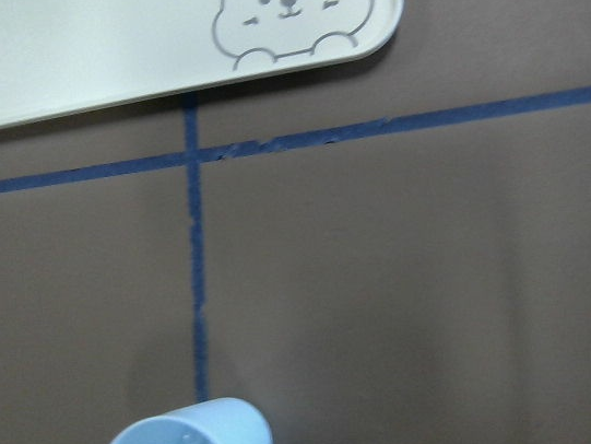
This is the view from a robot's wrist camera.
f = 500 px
Q1. Tell me if the spot at x=465, y=86 is farther away than the spot at x=93, y=21. Yes or no?
A1. No

Q2. What's the distance to the spot at x=390, y=340 from the camera position?
A2. About 30.8 cm from the camera.

Q3. Is the spot at x=192, y=232 in front of the spot at x=518, y=228, as seen from the camera? Yes or no?
A3. No

Q4. what depth is the spot at x=376, y=298 at
A4. Roughly 31.2 cm from the viewpoint.

Q5. Estimate how far from the lens the spot at x=526, y=327 is.
A5. Estimated at 28.9 cm.

